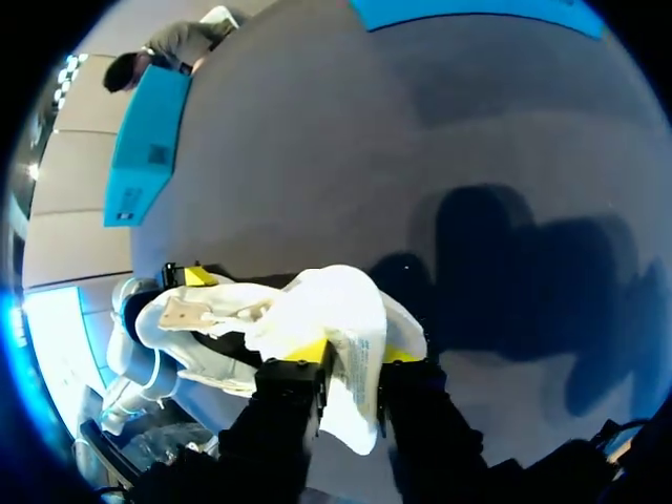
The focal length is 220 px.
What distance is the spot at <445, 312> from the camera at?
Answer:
0.144 m
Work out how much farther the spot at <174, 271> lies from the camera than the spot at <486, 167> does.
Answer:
0.097 m
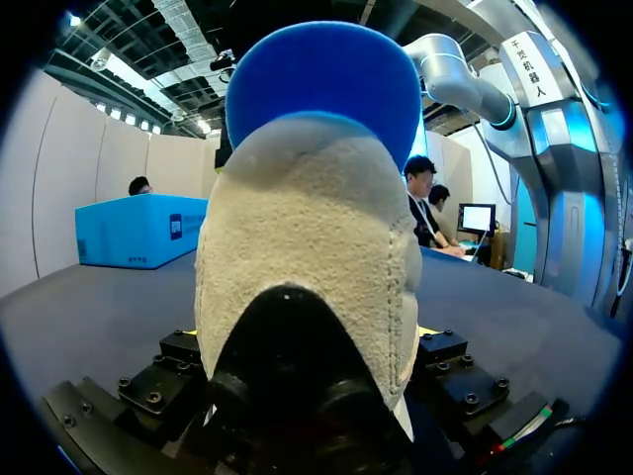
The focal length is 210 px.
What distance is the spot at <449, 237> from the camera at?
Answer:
1.660 m
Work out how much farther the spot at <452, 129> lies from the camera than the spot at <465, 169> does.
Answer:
0.694 m
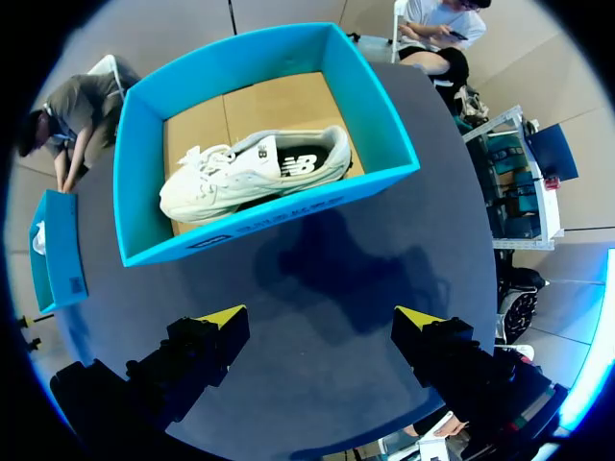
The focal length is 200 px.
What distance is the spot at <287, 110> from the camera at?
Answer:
0.317 m
